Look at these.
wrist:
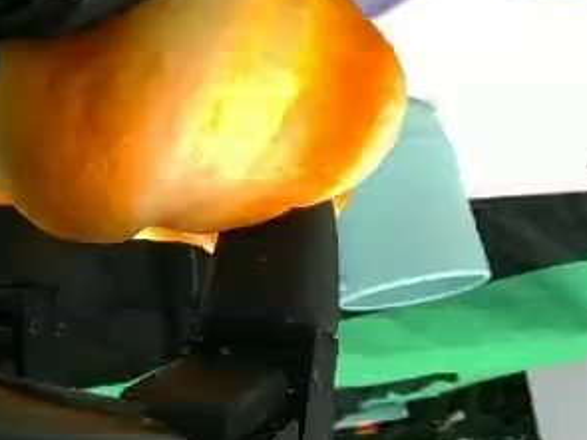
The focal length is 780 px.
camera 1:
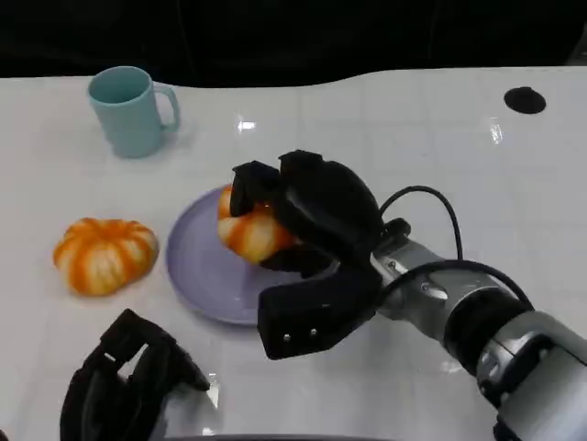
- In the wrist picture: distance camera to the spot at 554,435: 2.730 metres
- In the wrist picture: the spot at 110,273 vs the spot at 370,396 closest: the spot at 110,273
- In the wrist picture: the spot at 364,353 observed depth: 0.820 metres
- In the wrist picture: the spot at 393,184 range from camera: 0.395 metres
